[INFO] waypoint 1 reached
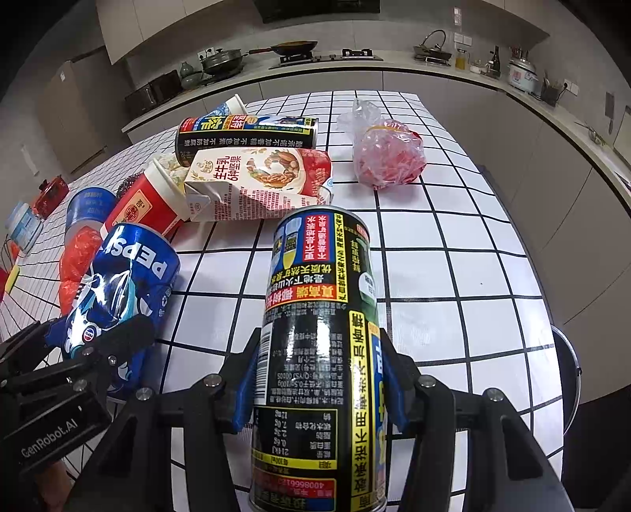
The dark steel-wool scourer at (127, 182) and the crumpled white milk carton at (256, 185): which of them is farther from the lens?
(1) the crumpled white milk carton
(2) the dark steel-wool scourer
2
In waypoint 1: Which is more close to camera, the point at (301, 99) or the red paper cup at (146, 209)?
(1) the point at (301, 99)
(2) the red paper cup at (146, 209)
2
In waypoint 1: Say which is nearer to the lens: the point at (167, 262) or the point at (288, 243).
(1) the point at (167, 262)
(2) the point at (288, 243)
2
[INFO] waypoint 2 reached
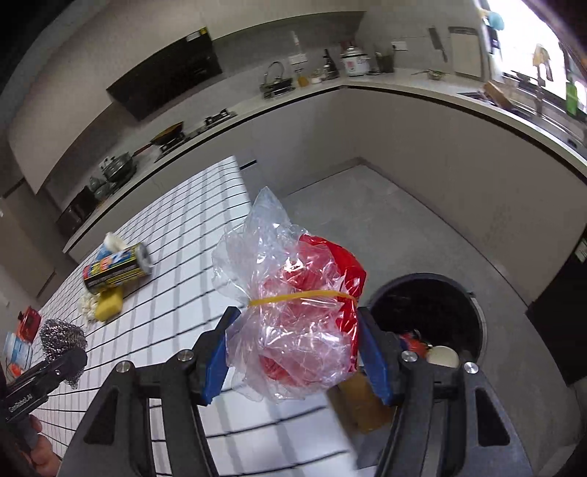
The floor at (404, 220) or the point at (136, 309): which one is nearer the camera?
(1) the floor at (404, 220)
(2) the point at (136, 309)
2
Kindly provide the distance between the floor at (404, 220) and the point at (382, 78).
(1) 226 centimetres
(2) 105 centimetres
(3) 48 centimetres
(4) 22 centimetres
2
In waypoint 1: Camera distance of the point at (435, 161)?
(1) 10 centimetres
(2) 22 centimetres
2
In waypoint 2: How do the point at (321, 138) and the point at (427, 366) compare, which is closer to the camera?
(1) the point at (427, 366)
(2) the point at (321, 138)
1
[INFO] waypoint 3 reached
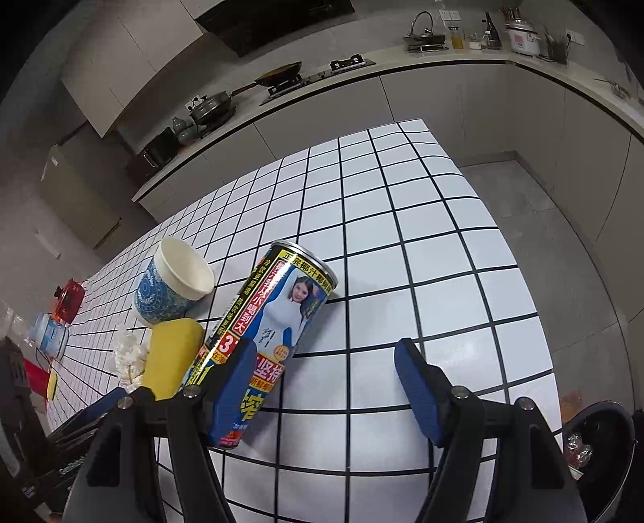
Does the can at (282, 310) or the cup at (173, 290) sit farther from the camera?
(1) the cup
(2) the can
1
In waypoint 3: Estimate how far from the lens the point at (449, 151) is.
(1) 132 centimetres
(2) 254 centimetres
1
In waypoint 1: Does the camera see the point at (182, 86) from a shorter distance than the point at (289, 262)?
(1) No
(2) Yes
1
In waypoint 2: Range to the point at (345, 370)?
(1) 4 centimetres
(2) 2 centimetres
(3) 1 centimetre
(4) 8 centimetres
4
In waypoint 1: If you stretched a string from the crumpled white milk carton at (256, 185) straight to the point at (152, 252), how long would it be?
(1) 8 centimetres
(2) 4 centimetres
1
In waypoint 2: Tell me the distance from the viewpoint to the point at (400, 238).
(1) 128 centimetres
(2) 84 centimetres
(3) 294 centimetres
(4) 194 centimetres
1
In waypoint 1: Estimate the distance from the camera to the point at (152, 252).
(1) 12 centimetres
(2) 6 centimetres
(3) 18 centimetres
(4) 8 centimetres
1
